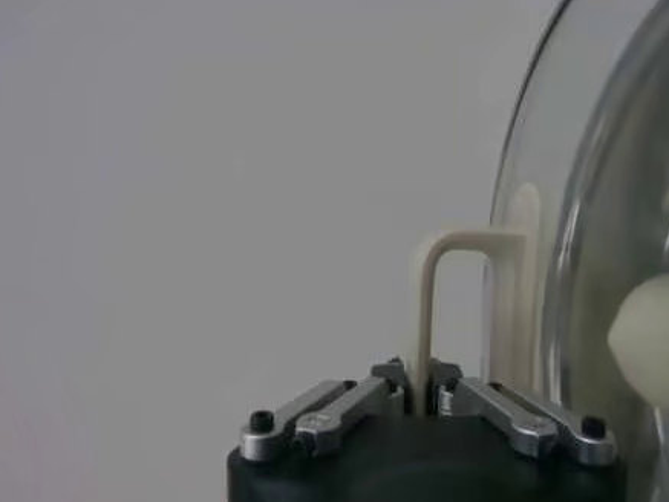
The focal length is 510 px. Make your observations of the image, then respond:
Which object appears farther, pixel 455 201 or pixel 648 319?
pixel 455 201

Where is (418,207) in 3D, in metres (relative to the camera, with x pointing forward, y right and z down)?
(0.509, 0.087, -0.045)

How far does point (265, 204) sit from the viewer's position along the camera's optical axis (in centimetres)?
52.0

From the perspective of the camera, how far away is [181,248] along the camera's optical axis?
0.527 meters

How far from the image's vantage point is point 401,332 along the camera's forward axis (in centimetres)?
51.0

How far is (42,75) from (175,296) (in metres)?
0.257

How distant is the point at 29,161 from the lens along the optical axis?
535 mm

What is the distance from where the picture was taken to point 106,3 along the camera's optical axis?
0.530m

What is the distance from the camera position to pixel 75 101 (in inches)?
20.95

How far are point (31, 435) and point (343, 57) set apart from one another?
0.491 meters

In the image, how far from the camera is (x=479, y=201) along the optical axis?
50.4 cm

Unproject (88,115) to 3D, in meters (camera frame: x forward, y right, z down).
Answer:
(0.531, -0.244, -0.136)

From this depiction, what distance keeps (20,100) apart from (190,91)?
0.549 ft

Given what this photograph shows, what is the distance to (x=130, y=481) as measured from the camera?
0.532m

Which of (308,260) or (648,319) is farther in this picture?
(308,260)

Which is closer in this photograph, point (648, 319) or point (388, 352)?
point (648, 319)

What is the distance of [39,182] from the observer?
53.5cm

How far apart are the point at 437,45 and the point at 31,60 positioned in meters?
0.408

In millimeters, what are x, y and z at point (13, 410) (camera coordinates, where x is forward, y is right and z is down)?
(539, -316, 158)

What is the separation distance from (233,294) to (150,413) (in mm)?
145

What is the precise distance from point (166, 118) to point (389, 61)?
0.233 meters
